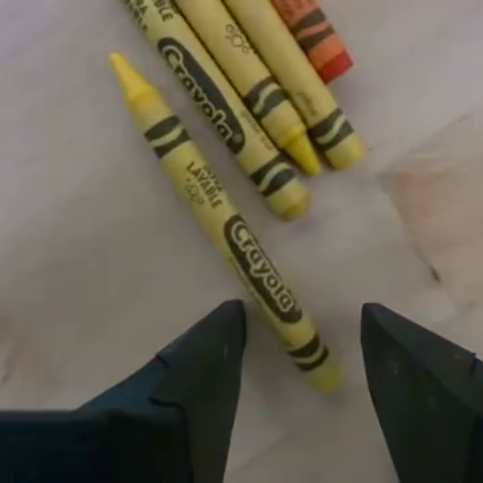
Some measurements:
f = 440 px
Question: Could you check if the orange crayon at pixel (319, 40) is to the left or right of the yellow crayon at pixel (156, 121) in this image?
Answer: right

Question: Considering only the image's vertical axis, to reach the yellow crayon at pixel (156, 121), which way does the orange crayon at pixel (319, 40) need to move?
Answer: down

